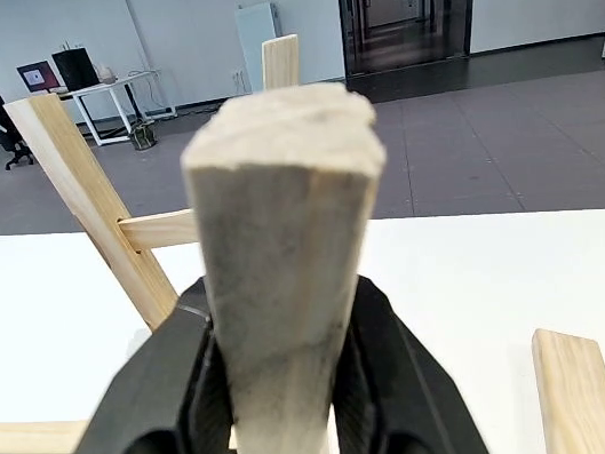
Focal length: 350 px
> From the spot at pixel (x=591, y=432), how far is the spot at pixel (x=201, y=350) (inches)?
9.0
> I want the depth gap: how far behind the spot at pixel (x=201, y=350) is the spot at pixel (x=124, y=251) (inches)?
4.7
> I'd like the distance from the camera to the spot at pixel (x=594, y=337). (Unit: inches)
9.6
> At what distance from the camera does the spot at pixel (x=77, y=389) appear (inches)?
11.3
> Which sits closer to the camera, the spot at pixel (x=430, y=385) or the spot at pixel (x=591, y=432), in this frame?
spot at pixel (x=430, y=385)
> Range to the spot at pixel (x=125, y=237) (inches)?
7.1
